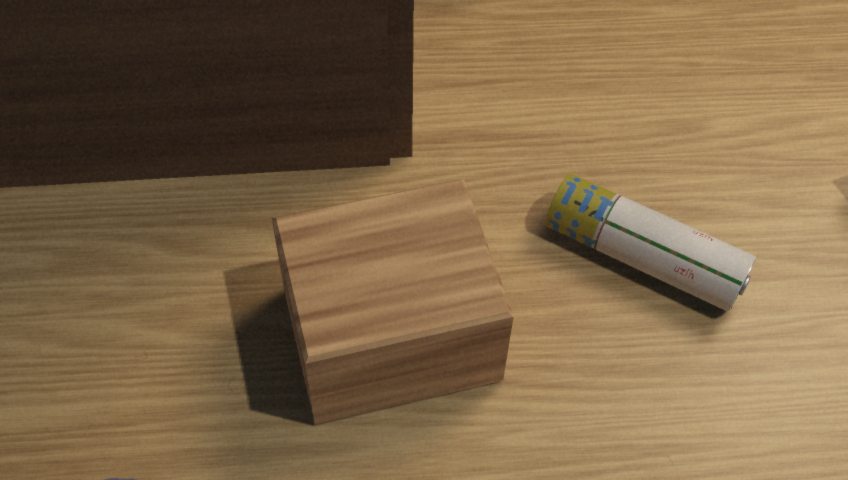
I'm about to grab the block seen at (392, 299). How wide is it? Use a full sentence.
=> A gripper closing on the block seen at (392, 299) needs an opening of about 6.3 centimetres.
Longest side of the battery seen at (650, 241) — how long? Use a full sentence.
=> The longest side of the battery seen at (650, 241) is approximately 7.1 centimetres.
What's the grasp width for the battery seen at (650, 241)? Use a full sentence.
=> The battery seen at (650, 241) is approximately 2.0 centimetres in width.
